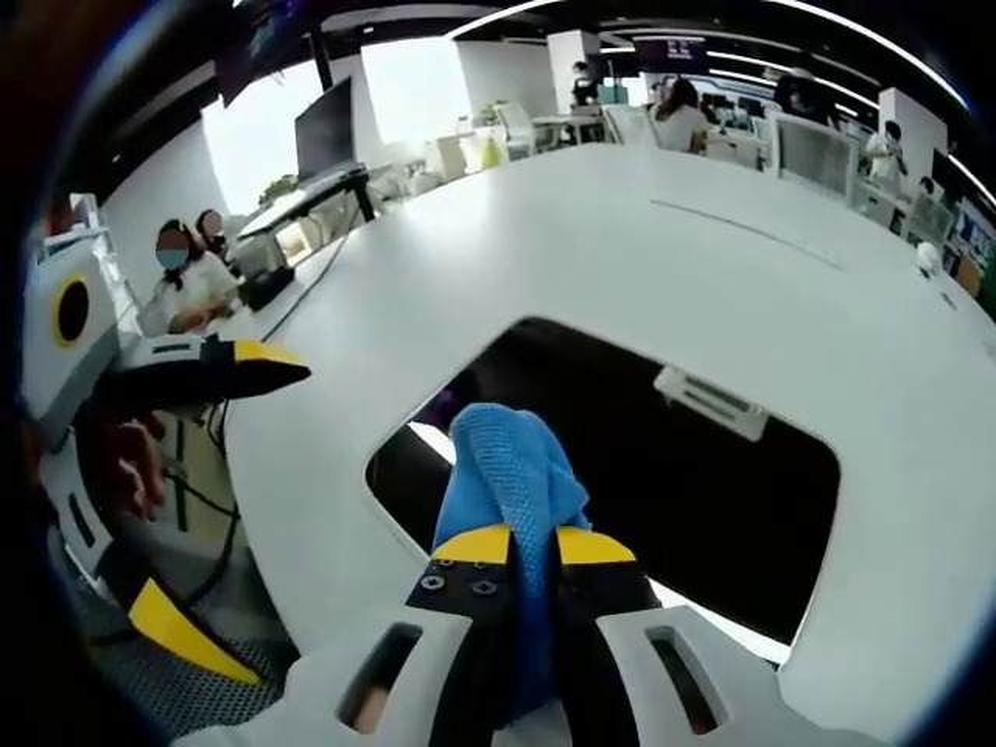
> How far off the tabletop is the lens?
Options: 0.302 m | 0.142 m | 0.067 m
0.142 m
